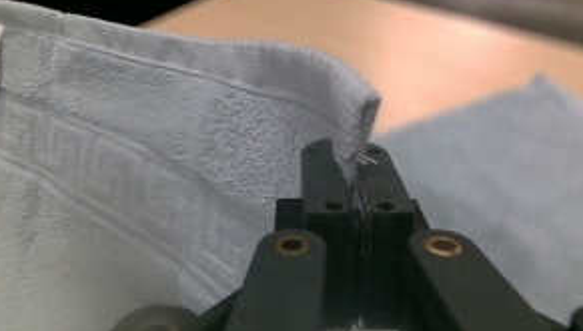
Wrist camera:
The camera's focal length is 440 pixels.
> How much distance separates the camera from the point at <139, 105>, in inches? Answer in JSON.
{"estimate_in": 8.2}
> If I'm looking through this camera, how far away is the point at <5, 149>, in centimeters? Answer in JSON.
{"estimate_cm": 27.0}
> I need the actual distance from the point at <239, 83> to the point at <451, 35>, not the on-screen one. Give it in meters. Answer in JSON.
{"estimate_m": 0.373}
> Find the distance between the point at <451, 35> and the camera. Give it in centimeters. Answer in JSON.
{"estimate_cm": 46.9}
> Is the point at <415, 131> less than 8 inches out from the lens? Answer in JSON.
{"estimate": false}
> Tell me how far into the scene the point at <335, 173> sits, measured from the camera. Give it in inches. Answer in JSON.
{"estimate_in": 3.8}
